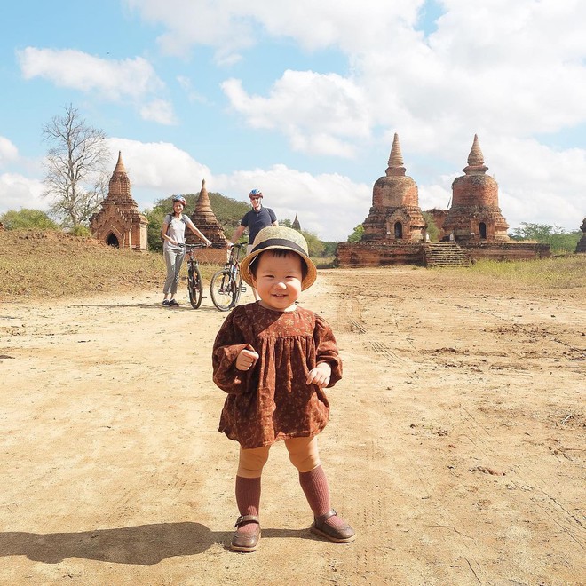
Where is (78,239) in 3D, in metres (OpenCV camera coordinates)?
(-8.05, -2.02, 22.70)

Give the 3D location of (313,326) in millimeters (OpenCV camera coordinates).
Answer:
(90, 143, 2600)

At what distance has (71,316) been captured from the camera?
8906 millimetres

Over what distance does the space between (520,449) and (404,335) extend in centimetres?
419

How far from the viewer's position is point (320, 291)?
15406 millimetres

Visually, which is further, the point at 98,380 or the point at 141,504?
the point at 98,380

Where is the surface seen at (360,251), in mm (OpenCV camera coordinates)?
(4035, -2453, 35938)

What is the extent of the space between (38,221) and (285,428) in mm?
45178

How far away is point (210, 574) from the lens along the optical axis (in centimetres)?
218

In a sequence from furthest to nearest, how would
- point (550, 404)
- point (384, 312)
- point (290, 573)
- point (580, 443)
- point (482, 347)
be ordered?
1. point (384, 312)
2. point (482, 347)
3. point (550, 404)
4. point (580, 443)
5. point (290, 573)

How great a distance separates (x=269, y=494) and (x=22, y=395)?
235cm

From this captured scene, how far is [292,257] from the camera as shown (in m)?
2.59

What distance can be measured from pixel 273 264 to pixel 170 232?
7.82 m

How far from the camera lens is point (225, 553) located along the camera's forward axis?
2336 mm

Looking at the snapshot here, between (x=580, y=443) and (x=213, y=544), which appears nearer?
(x=213, y=544)

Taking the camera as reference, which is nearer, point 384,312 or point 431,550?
point 431,550

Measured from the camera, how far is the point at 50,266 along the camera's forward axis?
50.6 ft

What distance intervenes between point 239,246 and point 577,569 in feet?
28.1

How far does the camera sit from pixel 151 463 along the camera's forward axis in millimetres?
3193

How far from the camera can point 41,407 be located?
406 cm

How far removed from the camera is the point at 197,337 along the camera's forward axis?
6.98 metres

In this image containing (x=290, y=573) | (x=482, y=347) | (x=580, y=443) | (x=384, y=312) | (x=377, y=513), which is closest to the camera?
(x=290, y=573)

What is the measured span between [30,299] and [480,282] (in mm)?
13057
